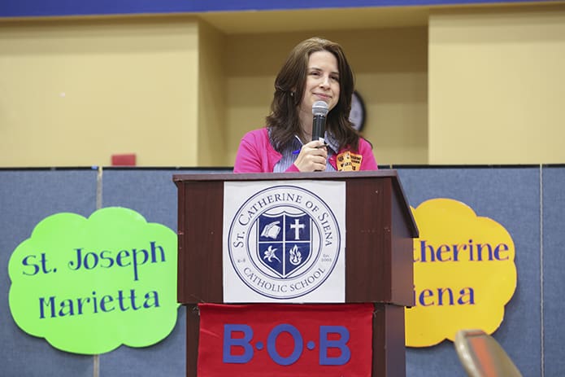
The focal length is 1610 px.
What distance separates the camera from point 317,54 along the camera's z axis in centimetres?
557

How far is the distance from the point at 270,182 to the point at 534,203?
3942 mm

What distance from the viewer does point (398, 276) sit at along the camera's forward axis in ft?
14.8

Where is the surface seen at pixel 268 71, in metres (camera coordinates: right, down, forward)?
(-0.11, -0.97, 13.34)

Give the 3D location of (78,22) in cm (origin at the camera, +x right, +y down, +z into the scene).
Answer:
(-157, -127, 1237)

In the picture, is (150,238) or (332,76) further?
(150,238)

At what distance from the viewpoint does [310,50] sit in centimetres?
557

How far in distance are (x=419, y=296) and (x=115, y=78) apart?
4940 millimetres

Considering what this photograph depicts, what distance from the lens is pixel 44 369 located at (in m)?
8.40

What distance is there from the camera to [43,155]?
12.4 meters

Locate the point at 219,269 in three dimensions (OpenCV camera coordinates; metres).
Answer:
(-0.17, 0.21, 4.29)

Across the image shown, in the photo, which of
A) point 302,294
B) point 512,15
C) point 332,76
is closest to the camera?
point 302,294

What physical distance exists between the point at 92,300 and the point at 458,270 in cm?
188

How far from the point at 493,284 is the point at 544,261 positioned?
0.28 metres

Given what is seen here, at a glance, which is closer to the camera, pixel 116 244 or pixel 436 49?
pixel 116 244

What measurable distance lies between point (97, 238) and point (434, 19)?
4072mm

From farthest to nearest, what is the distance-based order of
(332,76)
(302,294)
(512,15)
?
(512,15)
(332,76)
(302,294)

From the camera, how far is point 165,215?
8445mm

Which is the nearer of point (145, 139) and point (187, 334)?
point (187, 334)

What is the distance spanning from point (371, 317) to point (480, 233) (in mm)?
3863

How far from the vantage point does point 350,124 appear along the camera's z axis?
5.73 meters

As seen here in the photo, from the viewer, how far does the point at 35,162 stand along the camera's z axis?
12367 millimetres

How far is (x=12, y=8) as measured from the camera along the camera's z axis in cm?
1222
